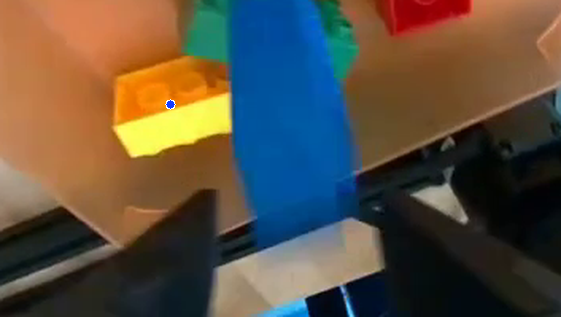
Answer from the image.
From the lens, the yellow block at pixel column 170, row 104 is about 20.0 centimetres away.
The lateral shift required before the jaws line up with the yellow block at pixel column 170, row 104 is 4.4 centimetres left.
